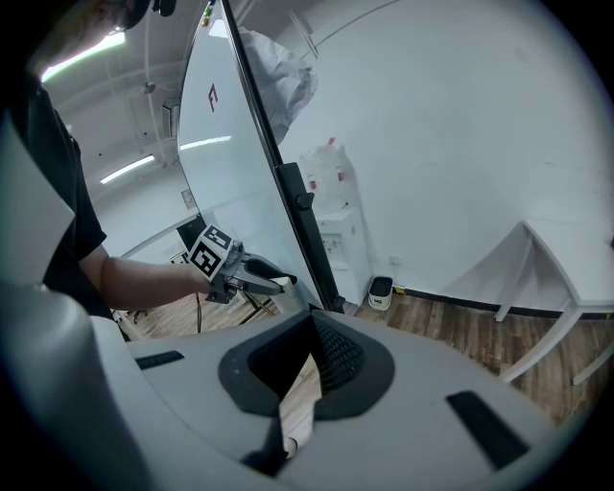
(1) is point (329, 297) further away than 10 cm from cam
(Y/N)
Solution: Y
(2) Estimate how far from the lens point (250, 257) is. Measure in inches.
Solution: approximately 12.8 in
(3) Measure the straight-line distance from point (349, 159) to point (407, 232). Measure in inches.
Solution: approximately 26.1 in
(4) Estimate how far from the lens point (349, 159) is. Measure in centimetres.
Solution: approximately 92.8 cm
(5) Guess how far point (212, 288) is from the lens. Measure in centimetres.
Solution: approximately 25.0 cm
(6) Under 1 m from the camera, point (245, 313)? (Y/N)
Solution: N
